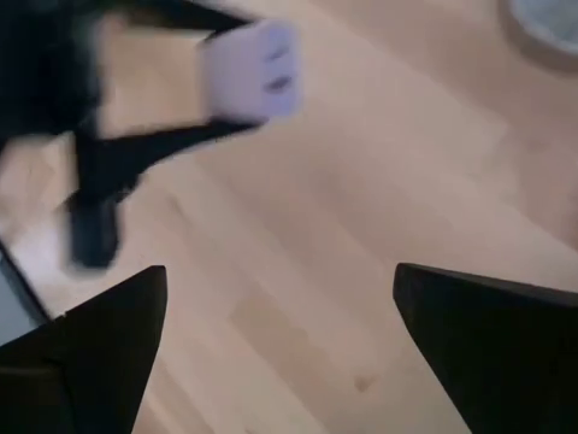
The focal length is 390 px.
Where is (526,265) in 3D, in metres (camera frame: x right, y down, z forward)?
(0.172, 0.035, 0.301)

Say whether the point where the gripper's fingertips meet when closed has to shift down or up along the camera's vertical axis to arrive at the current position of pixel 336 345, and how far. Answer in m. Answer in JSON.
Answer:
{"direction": "down", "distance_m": 0.093}

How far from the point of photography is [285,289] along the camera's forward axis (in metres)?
0.362

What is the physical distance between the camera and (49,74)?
0.471 ft

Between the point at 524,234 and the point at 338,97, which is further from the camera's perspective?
the point at 338,97

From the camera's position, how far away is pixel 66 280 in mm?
460

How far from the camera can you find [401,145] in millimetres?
334

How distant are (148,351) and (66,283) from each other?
0.448m

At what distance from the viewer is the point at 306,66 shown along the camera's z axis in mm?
366

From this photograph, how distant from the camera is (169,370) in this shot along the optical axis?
402 mm

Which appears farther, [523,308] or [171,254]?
[171,254]

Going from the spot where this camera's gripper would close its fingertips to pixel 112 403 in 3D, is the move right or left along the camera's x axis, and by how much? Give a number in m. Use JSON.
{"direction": "left", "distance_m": 0.032}

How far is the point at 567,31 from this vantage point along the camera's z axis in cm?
27.4

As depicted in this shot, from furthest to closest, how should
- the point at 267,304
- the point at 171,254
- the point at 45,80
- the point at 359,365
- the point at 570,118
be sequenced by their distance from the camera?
the point at 171,254 → the point at 267,304 → the point at 359,365 → the point at 570,118 → the point at 45,80

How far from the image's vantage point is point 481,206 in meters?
0.313

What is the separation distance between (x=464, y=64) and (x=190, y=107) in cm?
25.8

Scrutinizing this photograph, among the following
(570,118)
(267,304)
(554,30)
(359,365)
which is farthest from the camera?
(267,304)

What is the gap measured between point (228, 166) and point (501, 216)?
240 mm

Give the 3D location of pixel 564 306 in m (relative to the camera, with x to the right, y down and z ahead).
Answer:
(0.048, 0.016, 0.073)

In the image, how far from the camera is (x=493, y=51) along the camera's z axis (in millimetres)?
315

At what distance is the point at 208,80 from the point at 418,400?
11.34 inches

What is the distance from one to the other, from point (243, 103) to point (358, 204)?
7.22 inches

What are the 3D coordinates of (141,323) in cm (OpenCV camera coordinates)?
(-3.3, 2.4, 8.3)

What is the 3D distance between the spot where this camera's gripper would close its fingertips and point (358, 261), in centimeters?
24.0

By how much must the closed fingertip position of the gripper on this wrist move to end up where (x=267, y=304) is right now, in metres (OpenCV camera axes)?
(-0.020, 0.064, 0.258)

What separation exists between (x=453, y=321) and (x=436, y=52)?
0.299 meters
